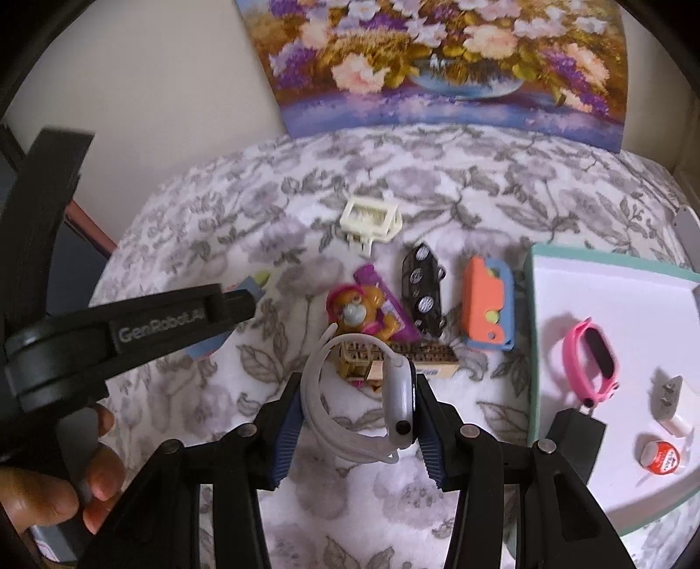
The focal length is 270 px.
Input: If the gripper drifted off the black toy car and ended up over the pink watch, which way did it drift, left or right?
Output: right
Input: To increase the gap between the pink watch and the black toy car by moving only the pink watch, do I sweep it right or left in the image?
Output: right
Input: Does the white tray located at x=584, y=277 come before or after the image centre in a right-to-left scan?
Output: before
